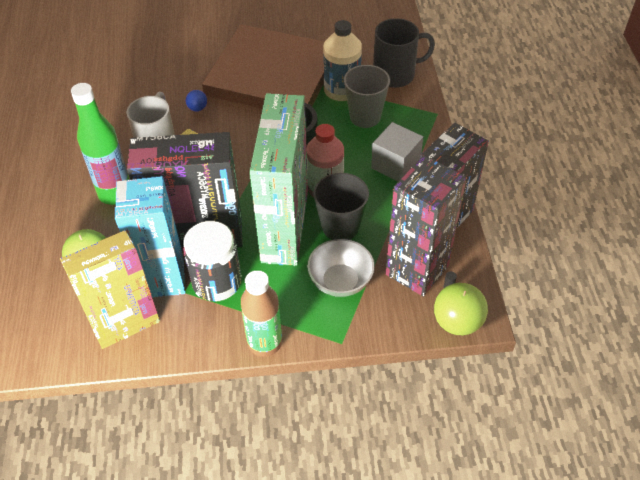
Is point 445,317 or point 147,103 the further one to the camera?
point 147,103

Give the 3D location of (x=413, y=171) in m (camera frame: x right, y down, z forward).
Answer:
(0.130, -0.095, 1.087)

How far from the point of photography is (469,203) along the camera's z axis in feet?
4.181

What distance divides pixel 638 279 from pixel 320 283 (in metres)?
1.256

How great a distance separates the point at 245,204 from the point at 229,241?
199 mm

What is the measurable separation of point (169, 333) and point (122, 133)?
44.9 centimetres

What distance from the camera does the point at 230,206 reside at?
1.190 m

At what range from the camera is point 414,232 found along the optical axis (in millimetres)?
1112

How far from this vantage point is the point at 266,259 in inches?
48.98

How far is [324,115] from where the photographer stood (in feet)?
4.794

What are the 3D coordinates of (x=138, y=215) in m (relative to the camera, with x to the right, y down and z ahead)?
(-0.247, -0.033, 1.061)

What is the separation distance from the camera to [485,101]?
2.565 meters

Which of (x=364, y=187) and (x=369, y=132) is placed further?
(x=369, y=132)

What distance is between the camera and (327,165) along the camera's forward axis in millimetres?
1263

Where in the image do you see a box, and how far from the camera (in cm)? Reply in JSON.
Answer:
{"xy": [266, 67], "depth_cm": 150.3}

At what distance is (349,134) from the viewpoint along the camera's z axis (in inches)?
56.29

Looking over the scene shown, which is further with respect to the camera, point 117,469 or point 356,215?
point 117,469

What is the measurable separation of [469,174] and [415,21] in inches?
22.22
